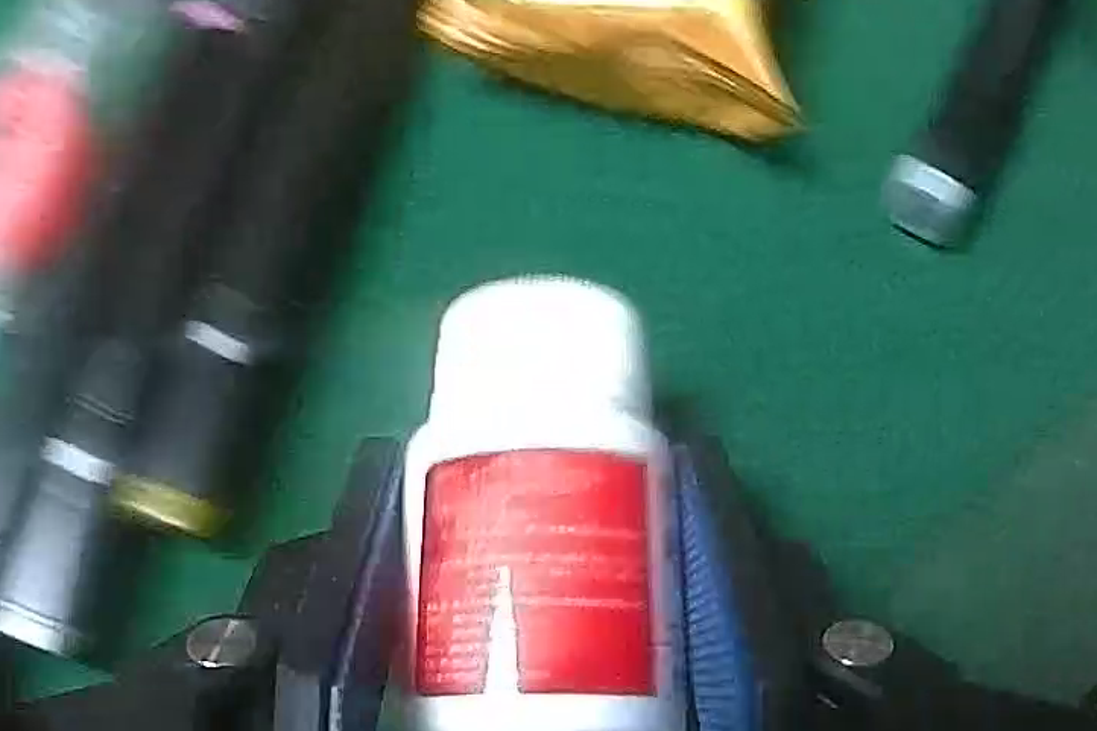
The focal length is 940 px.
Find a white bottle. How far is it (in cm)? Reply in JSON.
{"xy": [538, 529], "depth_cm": 9.7}
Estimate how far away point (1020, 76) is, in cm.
17.3
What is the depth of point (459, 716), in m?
0.090
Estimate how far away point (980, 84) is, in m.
0.169
